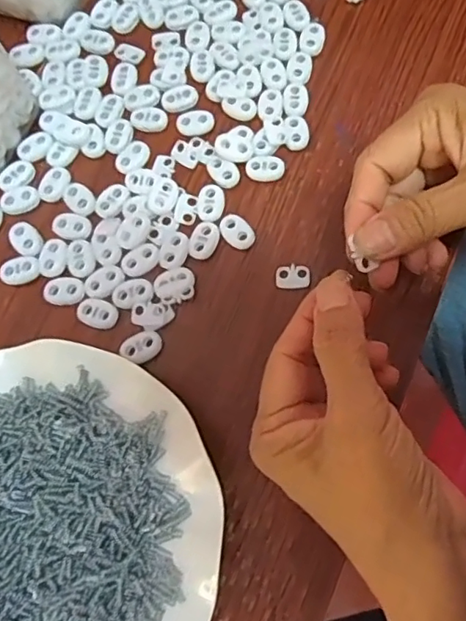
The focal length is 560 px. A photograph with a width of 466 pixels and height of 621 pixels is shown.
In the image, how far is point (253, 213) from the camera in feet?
1.07

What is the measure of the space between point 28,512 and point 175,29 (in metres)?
0.29

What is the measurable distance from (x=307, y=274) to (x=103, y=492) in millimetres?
150

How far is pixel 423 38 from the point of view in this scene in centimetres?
33.2

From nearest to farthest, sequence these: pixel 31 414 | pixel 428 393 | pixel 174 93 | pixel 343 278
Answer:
pixel 343 278 < pixel 31 414 < pixel 174 93 < pixel 428 393

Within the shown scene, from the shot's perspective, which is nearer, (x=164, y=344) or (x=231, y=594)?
(x=231, y=594)

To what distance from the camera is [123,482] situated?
281 millimetres

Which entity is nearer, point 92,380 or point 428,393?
point 92,380

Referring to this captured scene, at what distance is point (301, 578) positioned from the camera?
10.78 inches

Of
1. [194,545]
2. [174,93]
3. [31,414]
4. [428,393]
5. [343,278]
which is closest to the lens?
[343,278]

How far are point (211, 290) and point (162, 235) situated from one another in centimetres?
4.4

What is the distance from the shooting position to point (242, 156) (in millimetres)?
327

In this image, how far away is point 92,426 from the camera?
292mm

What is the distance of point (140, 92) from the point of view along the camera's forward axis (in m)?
0.35

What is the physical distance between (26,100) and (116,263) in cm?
11.8

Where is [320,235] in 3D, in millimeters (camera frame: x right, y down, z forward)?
(51, -43, 314)

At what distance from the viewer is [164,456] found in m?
0.28

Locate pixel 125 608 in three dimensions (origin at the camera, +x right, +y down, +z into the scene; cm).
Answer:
(-4.6, 13.4, 26.6)

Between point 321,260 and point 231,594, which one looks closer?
point 231,594

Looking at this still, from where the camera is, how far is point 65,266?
33.4 cm

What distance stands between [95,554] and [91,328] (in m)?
0.11

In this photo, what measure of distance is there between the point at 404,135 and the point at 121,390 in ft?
0.61

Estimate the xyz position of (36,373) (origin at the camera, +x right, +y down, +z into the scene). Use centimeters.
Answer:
(-9.7, 3.1, 30.4)
